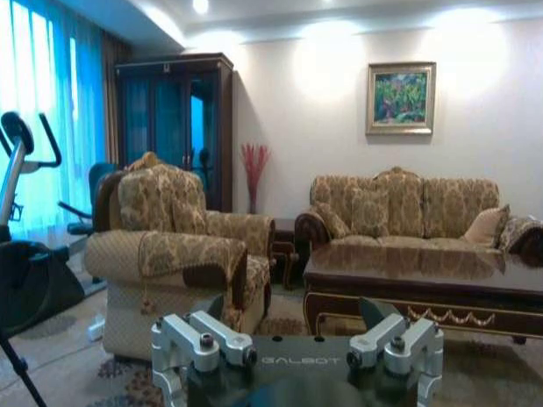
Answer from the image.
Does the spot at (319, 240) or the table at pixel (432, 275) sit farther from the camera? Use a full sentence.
In this photo, of the spot at (319, 240) and the table at pixel (432, 275), the more distant one is the spot at (319, 240).
